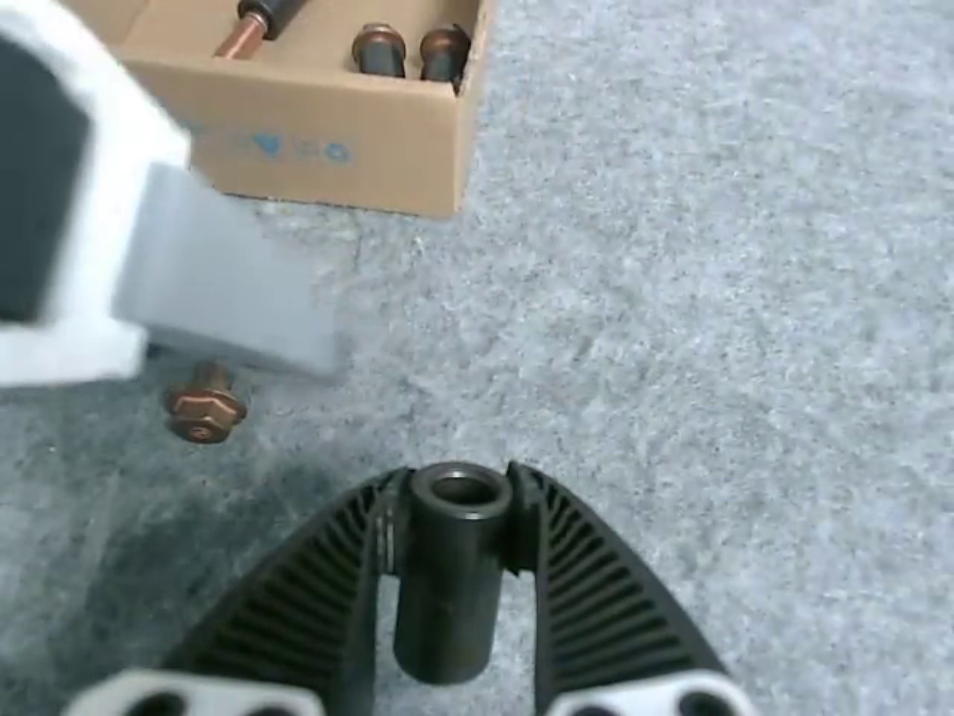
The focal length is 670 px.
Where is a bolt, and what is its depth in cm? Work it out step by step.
Location: (203, 409)
Edges: (177, 435), (230, 385)
Size in pixels = √((230 − 177)² + (435 − 385)²) = 73 px
Real size ≈ 1.9 cm
Distance from the camera = focal length × real size / size in pixels = 670 × 1.9 / 73 = 17.4 cm
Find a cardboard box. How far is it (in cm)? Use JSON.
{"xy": [286, 123], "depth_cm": 20.5}
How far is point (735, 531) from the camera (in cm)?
18.0
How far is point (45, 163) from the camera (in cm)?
8.4
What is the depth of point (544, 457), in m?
0.189
